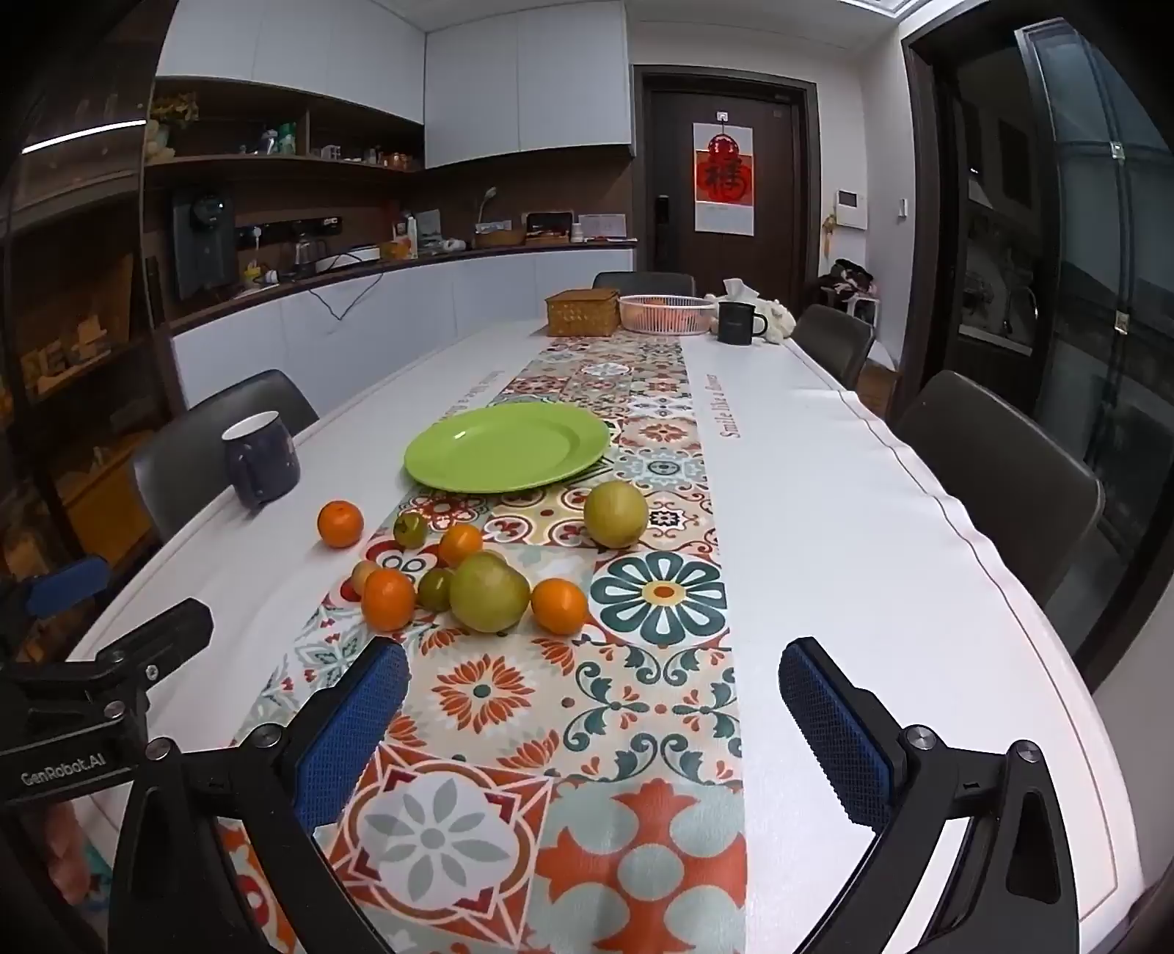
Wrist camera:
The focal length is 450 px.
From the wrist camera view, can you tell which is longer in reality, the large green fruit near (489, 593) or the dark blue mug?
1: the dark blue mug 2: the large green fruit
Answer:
1: the dark blue mug
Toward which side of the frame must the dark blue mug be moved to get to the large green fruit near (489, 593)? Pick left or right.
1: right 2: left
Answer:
1: right
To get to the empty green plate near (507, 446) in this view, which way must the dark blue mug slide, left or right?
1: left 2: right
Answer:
2: right
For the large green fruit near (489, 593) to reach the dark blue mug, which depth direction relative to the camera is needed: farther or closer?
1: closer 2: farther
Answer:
2: farther
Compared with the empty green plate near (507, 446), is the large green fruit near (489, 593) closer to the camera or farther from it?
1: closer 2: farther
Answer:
1: closer
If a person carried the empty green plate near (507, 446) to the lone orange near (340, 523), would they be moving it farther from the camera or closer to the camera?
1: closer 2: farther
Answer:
1: closer
